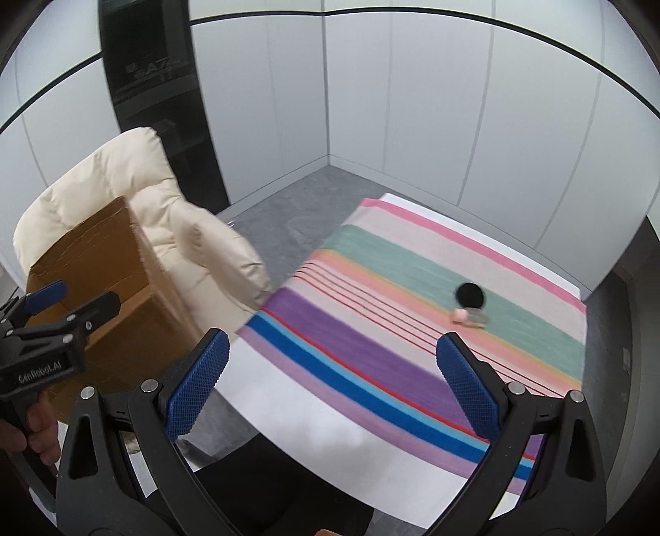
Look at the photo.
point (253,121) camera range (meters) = 1.071
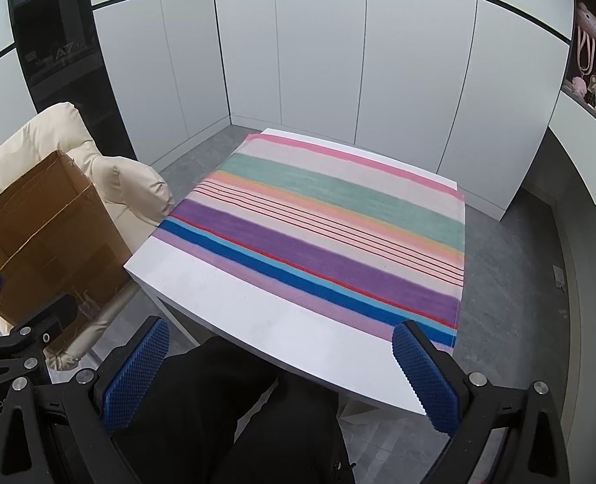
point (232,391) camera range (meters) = 0.338
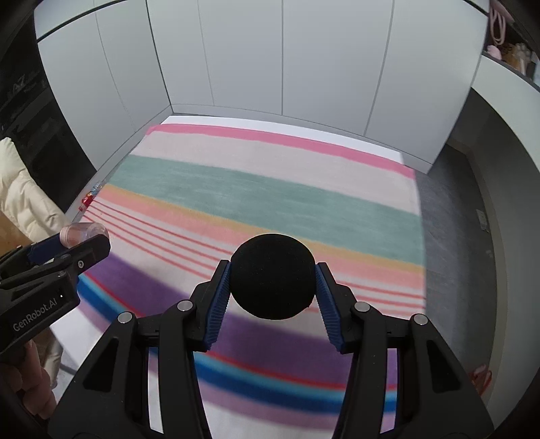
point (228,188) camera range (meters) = 0.297
